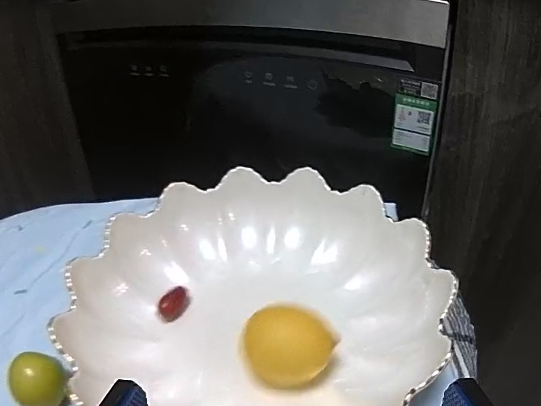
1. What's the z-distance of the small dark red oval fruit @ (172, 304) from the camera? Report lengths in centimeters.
35cm
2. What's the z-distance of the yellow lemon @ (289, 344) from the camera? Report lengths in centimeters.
28cm
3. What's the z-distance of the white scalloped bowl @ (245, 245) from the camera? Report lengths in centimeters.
41cm
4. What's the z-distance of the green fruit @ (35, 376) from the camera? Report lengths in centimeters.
28cm
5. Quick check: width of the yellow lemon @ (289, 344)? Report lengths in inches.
2in
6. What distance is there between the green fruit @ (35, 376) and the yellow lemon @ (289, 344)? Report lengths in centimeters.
19cm
